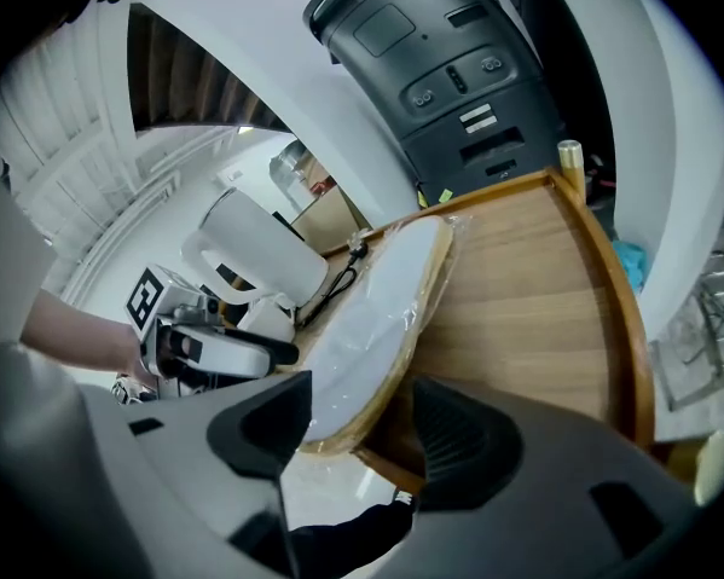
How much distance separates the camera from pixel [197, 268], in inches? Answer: 9.6 in
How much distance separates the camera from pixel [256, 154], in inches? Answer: 106.9 in
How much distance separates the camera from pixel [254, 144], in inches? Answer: 104.8 in
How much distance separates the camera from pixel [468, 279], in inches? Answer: 5.8 in
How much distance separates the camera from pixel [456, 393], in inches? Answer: 2.5 in
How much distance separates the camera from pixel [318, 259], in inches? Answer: 15.6 in
